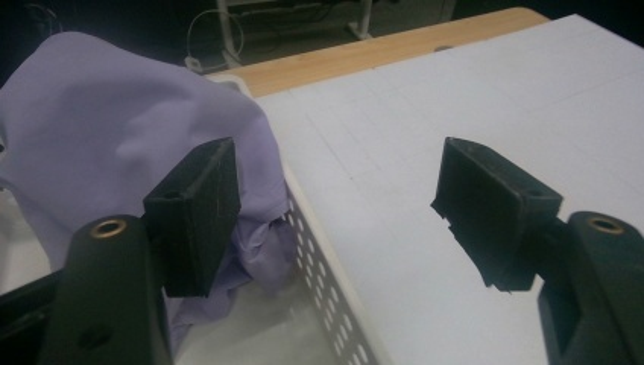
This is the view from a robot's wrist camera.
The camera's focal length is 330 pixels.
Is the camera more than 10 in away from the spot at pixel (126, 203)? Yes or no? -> No.
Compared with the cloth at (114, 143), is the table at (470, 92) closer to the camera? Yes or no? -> No.
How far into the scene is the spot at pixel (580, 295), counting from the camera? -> 0.060 m.
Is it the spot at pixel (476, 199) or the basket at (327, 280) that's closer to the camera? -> The spot at pixel (476, 199).
